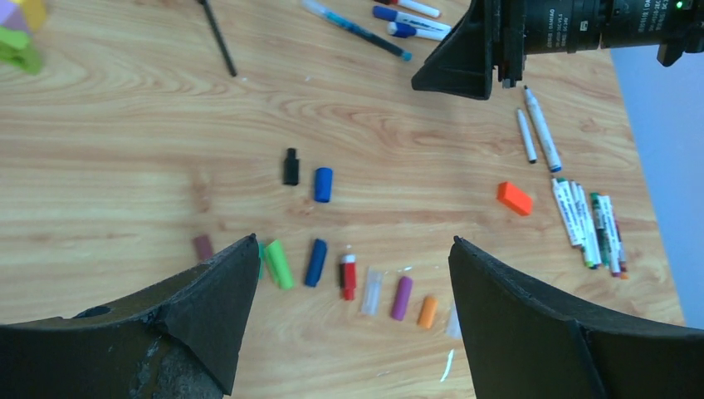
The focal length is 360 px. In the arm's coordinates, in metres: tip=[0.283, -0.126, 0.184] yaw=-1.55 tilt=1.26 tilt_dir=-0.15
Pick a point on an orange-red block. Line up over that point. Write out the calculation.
Orange-red block: at (511, 197)
Spot straight below the gripper: (258, 283)
Gap right in the image ≈ 0.305 m
Gap up in the image ≈ 0.122 m
Image right, in the arm's axes = (cos(yaw), sin(yaw)) = (cos(-1.55), sin(-1.55)) = (0.021, -1.000)
Image up, in the arm's axes = (-sin(yaw), cos(yaw)) = (1.000, 0.021)
Move = gap right × image right + gap up × image up = 0.305 × (0.021, -1.000) + 0.122 × (1.000, 0.021) = (0.128, -0.302) m
Goal = tip + move = (0.283, -0.126) + (0.128, -0.302) = (0.411, -0.428) m
Distance to move = √(0.128² + (-0.302)²) = 0.328 m
Lined up to begin with (within 0.02 m)? 0.328 ≥ 0.02, so no
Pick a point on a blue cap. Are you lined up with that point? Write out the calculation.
Blue cap: at (324, 174)
Spot straight below the gripper: (258, 283)
Gap right in the image ≈ 0.047 m
Gap up in the image ≈ 0.100 m
Image right, in the arm's axes = (cos(yaw), sin(yaw)) = (cos(-1.55), sin(-1.55)) = (0.021, -1.000)
Image up, in the arm's axes = (-sin(yaw), cos(yaw)) = (1.000, 0.021)
Move = gap right × image right + gap up × image up = 0.047 × (0.021, -1.000) + 0.100 × (1.000, 0.021) = (0.101, -0.045) m
Goal = tip + move = (0.283, -0.126) + (0.101, -0.045) = (0.384, -0.171) m
Distance to move = √(0.101² + (-0.045)²) = 0.111 m
Lined up (within 0.02 m)? 0.111 ≥ 0.02, so no
